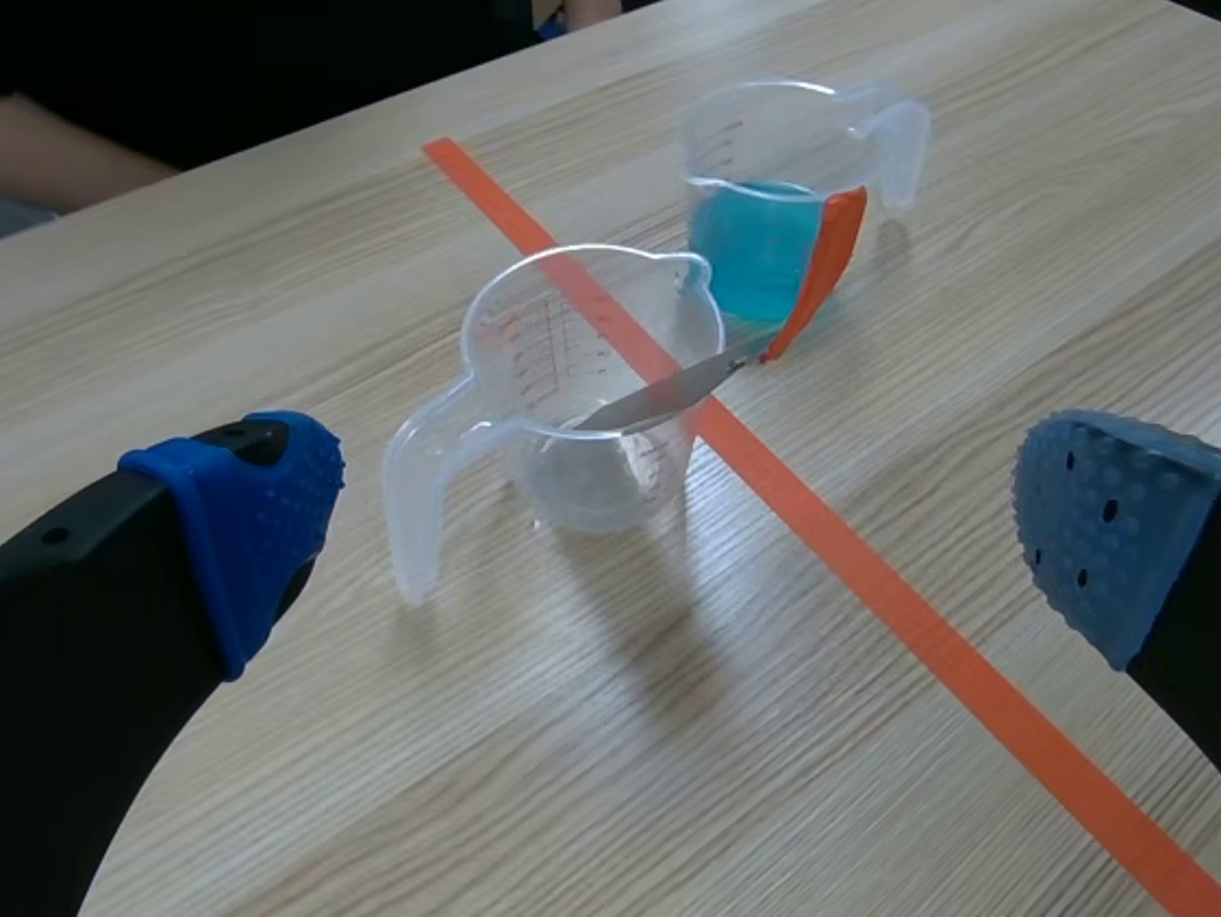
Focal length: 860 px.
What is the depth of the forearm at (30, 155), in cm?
60.5
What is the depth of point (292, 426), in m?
0.101
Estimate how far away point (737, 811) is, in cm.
28.6
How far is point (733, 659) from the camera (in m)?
0.319
